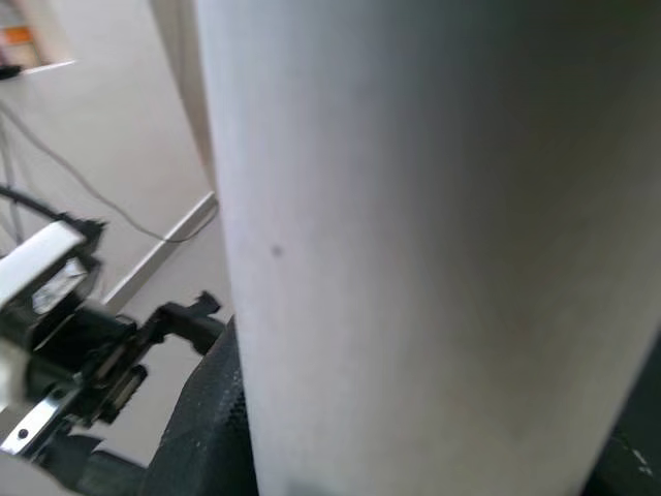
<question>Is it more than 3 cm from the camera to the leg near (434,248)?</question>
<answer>Yes</answer>
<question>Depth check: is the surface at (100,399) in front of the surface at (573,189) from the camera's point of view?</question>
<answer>No</answer>
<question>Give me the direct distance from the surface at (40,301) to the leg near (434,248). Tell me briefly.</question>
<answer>Just about 16.9 cm.</answer>
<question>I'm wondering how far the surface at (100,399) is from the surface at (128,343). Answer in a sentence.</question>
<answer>That's roughly 2.6 cm.</answer>
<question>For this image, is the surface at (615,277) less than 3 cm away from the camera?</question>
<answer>No</answer>
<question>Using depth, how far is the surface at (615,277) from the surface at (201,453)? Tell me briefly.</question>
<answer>Somewhere around 5.7 cm.</answer>
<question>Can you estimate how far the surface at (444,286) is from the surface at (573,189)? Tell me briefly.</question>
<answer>Straight line: 1.7 cm.</answer>
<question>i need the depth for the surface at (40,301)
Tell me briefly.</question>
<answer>Somewhere near 16.0 cm.</answer>
